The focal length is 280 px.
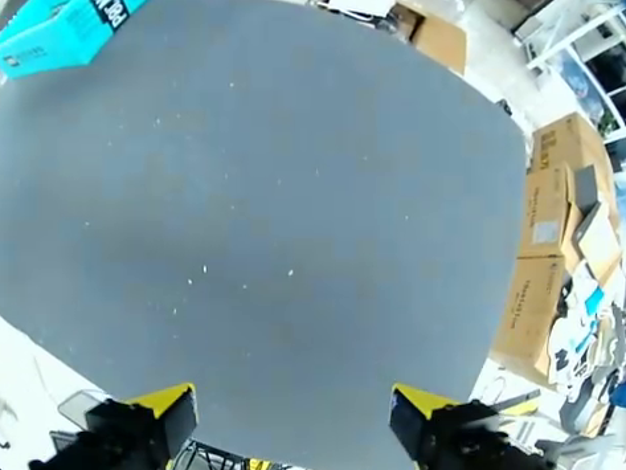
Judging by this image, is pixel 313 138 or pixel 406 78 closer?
pixel 313 138

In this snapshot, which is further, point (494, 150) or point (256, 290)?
point (494, 150)

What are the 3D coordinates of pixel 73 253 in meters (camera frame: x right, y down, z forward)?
(-0.315, 0.008, 0.267)

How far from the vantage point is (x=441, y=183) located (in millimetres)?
358

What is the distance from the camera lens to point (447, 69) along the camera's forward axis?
0.40m

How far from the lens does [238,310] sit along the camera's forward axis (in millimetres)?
292

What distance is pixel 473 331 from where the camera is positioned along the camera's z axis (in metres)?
0.34

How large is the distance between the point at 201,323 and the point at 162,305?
5.3 cm

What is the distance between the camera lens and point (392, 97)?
366 millimetres

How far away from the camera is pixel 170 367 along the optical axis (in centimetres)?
26.9

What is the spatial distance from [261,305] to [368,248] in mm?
141

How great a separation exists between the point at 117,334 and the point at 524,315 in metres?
1.19

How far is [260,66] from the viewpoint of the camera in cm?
34.1

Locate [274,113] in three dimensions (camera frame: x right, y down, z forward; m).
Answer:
(-0.045, -0.158, 0.332)

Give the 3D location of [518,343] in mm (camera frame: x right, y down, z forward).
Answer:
(775, 352, 764)

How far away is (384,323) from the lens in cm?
31.6

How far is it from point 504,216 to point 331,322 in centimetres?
33.0

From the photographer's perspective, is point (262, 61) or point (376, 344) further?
point (262, 61)

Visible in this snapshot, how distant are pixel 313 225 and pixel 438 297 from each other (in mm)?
188

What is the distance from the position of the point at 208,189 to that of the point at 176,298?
0.430 ft

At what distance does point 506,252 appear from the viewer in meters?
0.37
